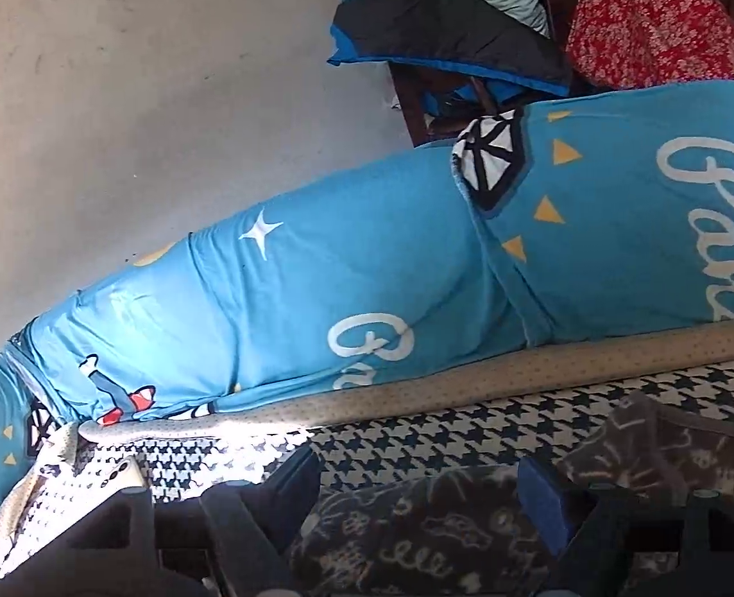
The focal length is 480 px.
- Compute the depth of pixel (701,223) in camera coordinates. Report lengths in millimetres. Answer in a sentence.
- The distance from the camera to pixel (701,223) is 272 mm.
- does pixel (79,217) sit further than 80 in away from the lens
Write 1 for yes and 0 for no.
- 0
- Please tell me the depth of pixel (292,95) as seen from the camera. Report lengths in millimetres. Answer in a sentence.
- Pixel (292,95) is at a depth of 1223 mm.
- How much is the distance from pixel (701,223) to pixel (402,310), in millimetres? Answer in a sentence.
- The actual distance between pixel (701,223) and pixel (402,310) is close to 238 mm.
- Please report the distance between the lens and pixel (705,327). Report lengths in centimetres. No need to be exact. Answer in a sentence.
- The distance between the lens and pixel (705,327) is 28 cm.
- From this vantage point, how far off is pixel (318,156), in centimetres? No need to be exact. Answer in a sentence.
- Seen from the camera, pixel (318,156) lies at a depth of 130 cm.
